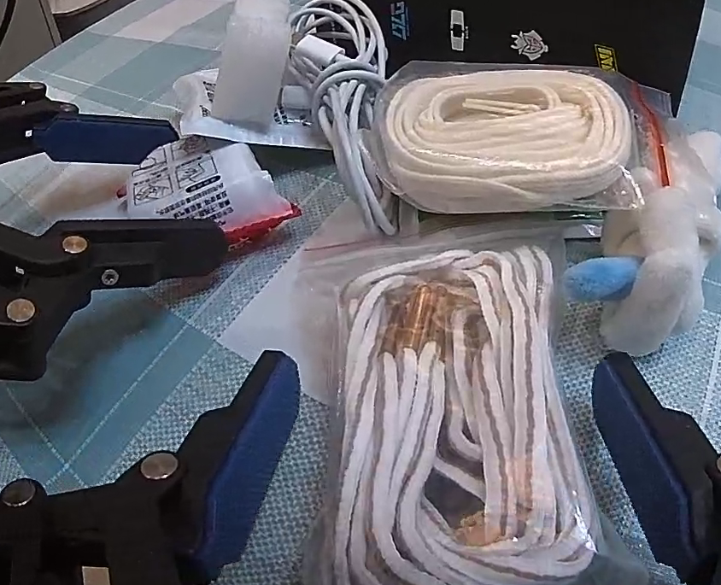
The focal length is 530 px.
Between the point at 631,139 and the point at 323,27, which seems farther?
the point at 323,27

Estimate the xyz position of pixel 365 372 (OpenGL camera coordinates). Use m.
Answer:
(0.001, -0.018, -0.117)

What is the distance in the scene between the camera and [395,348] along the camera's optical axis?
4.83 inches

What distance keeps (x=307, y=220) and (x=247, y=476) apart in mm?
113

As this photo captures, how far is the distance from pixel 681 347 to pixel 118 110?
0.966 feet

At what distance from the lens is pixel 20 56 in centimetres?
65.8

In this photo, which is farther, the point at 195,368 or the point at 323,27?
the point at 323,27

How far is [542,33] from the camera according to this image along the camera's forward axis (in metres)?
0.174

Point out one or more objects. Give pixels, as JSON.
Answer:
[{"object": "bagged rope", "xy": [462, 434]}]

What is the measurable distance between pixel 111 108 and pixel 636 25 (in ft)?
0.898

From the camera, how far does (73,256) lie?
0.394ft

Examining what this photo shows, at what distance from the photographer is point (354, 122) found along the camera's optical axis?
0.540 feet

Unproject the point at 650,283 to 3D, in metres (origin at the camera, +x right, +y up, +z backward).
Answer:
(0.068, 0.001, -0.110)

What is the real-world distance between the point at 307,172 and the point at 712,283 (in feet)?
0.509

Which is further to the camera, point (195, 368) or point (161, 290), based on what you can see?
point (161, 290)

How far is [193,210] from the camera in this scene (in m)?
0.167

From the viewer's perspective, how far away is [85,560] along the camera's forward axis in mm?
69

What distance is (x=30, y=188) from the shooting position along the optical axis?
229 millimetres
